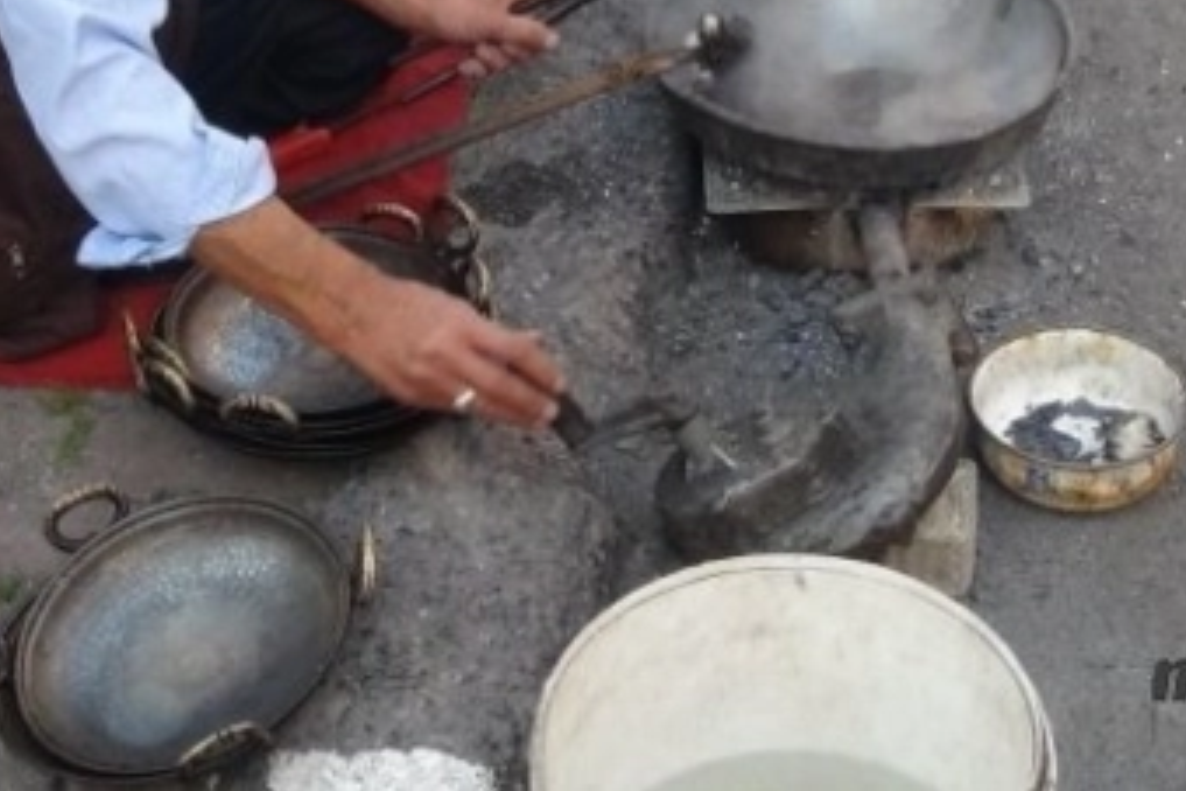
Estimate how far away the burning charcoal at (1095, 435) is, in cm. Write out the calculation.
Endpoints: (1005, 428), (1166, 436)
Physical size: about 27.7 cm
Size in pixels = sqrt((1166 - 1005)^2 + (436 - 428)^2) = 161 px
Focal length: about 2040 px
Depth = focal length * physical size / size in pixels = 2040 * 27.7 / 161 = 351.0 cm
